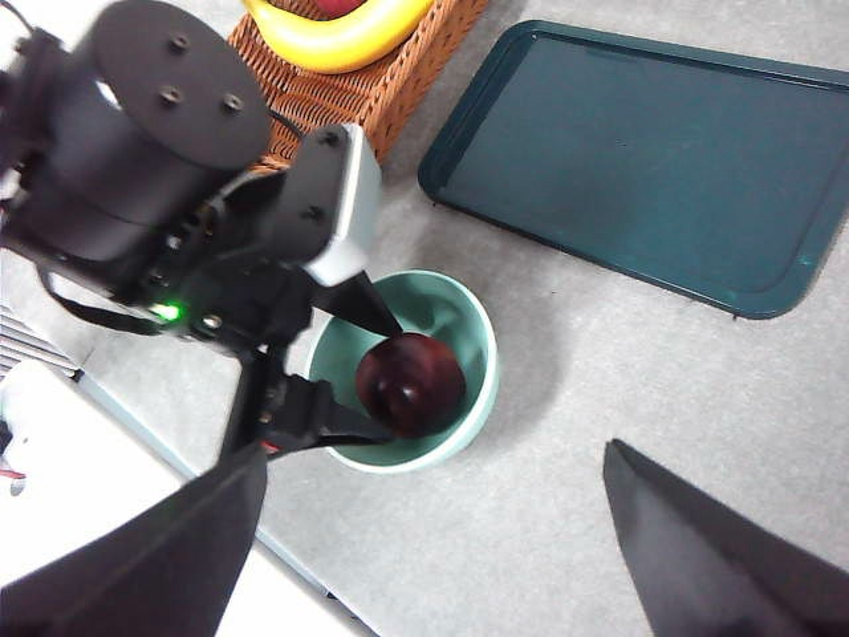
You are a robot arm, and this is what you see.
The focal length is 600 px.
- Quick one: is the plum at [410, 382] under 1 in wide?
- no
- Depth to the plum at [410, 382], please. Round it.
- 13 in
